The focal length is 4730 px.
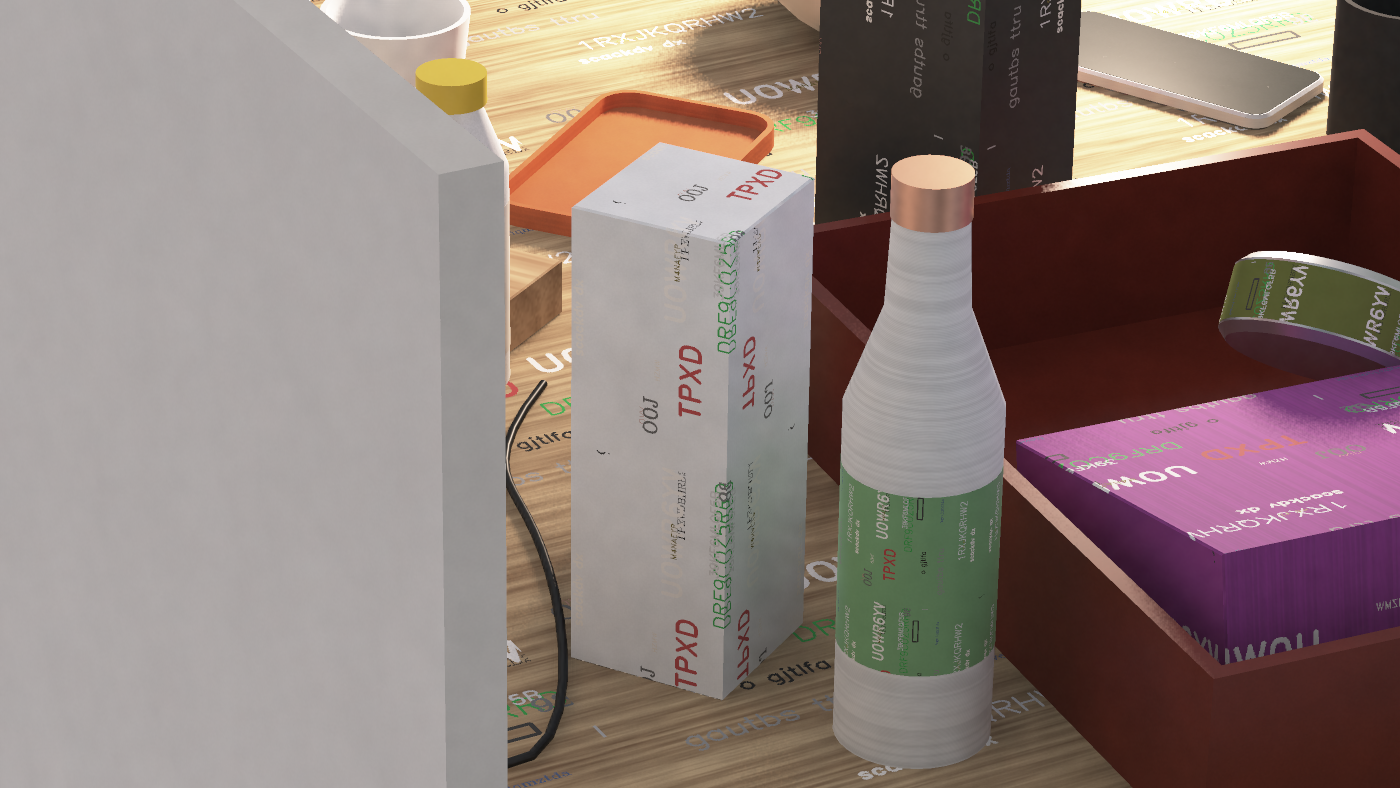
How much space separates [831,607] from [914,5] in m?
0.329

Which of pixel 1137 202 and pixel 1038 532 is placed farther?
pixel 1137 202

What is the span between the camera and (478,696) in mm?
1377

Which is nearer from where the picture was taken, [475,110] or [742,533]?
[742,533]

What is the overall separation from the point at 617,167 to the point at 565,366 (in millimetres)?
205

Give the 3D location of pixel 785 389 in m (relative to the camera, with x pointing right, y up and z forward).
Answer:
(0.032, 0.002, 1.796)

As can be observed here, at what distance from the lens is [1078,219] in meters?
2.065

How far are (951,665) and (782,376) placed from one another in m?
0.130

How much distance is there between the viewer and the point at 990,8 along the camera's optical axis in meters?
2.052

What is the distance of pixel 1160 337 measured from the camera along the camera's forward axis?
2.089 metres

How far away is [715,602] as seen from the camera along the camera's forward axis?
70.57 inches

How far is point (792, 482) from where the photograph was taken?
182.2 cm

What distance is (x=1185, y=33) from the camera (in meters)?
2.407

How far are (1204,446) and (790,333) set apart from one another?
0.176 m

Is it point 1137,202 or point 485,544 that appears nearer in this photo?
point 485,544

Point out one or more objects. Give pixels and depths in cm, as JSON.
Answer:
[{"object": "box", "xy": [689, 416], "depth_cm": 176.3}, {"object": "can", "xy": [1312, 315], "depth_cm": 191.7}]

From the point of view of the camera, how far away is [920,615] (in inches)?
68.44

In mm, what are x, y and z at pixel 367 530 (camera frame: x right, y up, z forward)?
(-98, -40, 1398)
